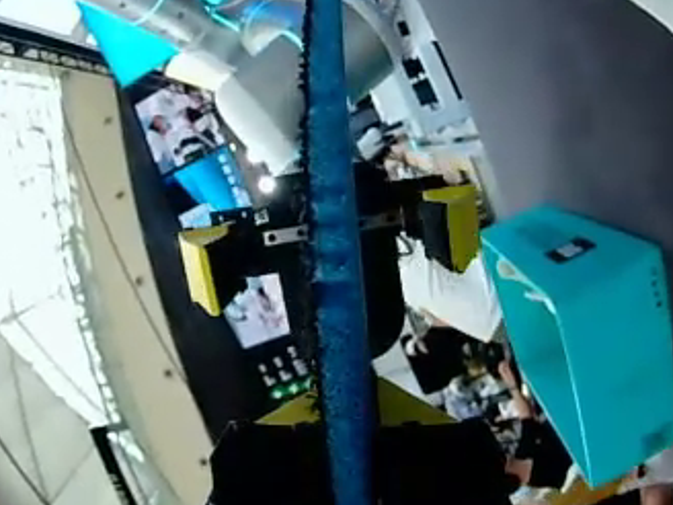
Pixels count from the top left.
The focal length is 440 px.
Operator: Would the point at (214,389) be more than 10 meters from the camera in this shot?
Options: Yes | No
Robot: No
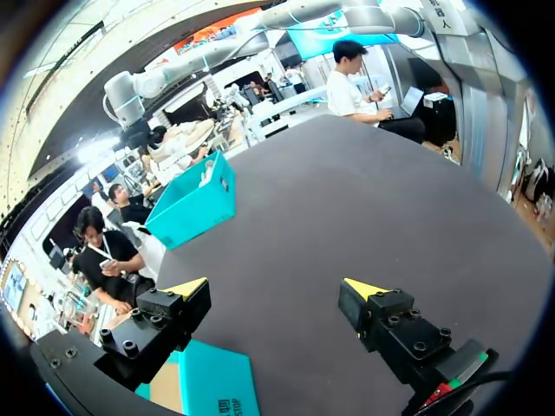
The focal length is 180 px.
Operator: Would the point at (309,77) be more than 9.5 meters from the camera in this shot?
Options: No | Yes
Robot: No
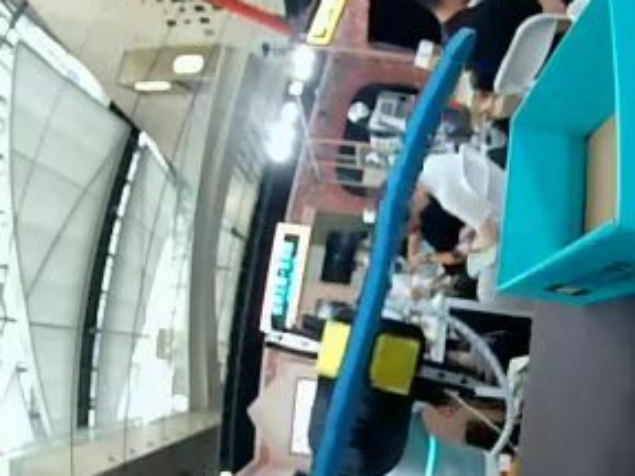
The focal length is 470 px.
Operator: Would the point at (378,12) be more than 9 meters from the camera in this shot?
Options: No | Yes
Robot: No
